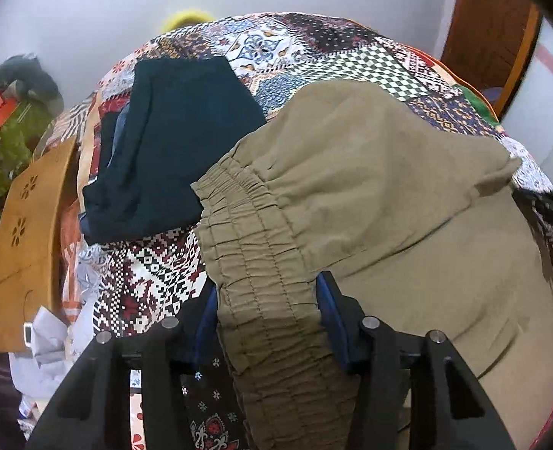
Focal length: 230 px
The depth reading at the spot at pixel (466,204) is thirteen centimetres.
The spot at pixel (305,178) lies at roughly fourteen centimetres from the camera.
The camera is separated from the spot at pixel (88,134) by thirty-five centimetres.
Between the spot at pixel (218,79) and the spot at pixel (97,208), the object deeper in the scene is the spot at pixel (218,79).
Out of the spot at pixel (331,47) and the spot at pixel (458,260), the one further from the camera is the spot at pixel (331,47).
